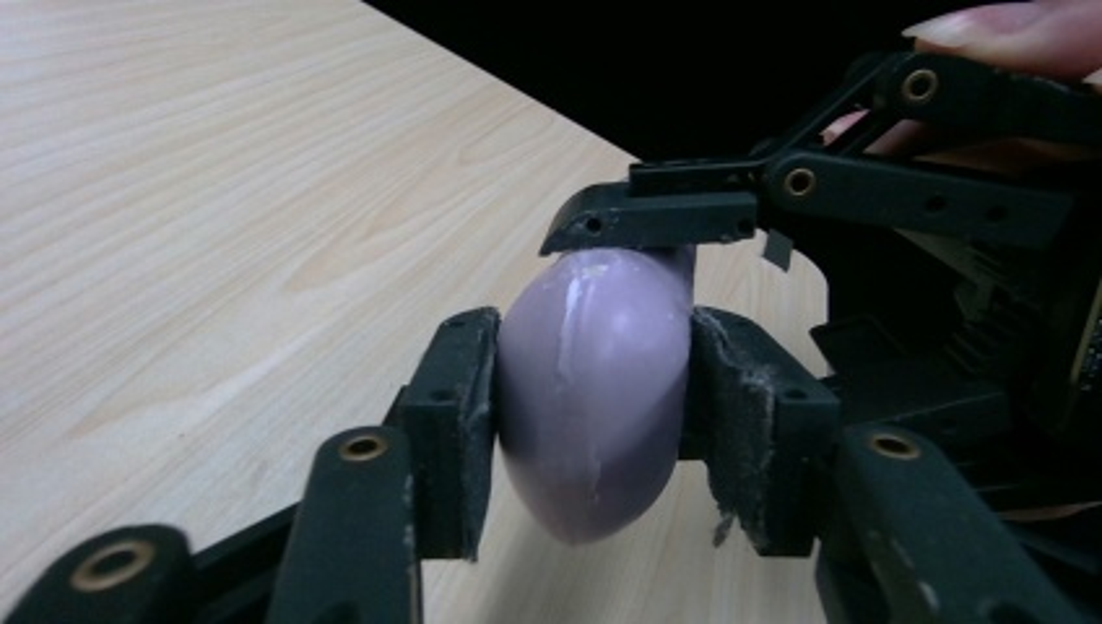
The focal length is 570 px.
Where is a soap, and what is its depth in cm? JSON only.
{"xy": [593, 391], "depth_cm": 8.0}
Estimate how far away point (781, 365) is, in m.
0.079
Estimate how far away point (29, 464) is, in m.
0.159
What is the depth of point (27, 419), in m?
0.167
